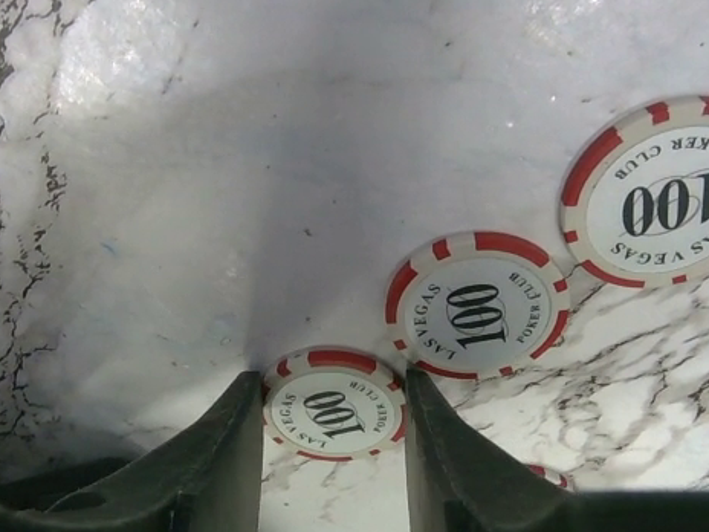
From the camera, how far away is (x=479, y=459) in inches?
3.41

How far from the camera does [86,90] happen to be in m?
0.109

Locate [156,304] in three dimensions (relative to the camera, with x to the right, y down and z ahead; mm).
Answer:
(-45, 9, 137)

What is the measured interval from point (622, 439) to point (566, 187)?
0.270 feet

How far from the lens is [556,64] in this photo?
10.2 cm

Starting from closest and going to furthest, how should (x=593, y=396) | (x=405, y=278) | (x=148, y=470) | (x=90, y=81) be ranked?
(x=148, y=470)
(x=90, y=81)
(x=405, y=278)
(x=593, y=396)

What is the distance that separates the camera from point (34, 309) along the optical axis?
0.458 feet

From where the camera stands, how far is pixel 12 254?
0.130 m

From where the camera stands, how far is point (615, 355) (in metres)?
0.140

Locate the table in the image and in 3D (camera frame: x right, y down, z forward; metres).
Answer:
(178,121), at (-0.032, -0.026, 0.111)

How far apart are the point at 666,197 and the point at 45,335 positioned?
0.463ft

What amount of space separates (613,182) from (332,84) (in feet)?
0.180

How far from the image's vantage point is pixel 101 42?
103 millimetres

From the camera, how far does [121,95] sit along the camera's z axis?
0.109 meters

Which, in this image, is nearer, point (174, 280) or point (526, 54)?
point (526, 54)

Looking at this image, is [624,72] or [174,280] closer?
[624,72]

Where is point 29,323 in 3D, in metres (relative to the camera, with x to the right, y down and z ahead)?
(-0.077, 0.014, 0.142)

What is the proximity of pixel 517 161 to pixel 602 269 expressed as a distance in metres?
0.031
